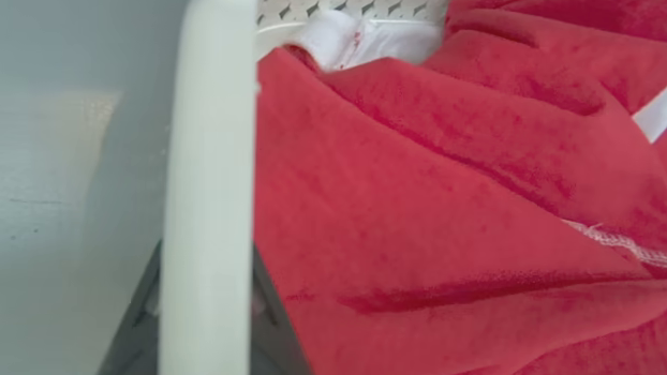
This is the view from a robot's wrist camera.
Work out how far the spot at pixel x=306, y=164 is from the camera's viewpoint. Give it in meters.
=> approx. 0.184 m
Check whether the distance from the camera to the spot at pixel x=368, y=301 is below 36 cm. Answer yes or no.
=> yes
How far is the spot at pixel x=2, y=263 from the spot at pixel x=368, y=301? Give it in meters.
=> approx. 0.155 m
